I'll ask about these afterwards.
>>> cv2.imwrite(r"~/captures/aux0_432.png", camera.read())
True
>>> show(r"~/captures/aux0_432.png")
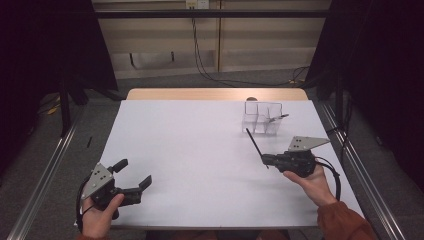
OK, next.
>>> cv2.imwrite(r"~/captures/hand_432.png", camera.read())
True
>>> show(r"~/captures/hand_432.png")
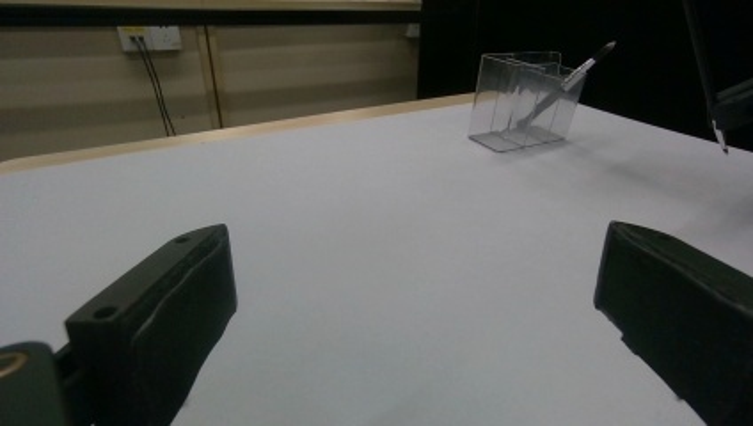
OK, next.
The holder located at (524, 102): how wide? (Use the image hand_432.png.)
128 millimeters
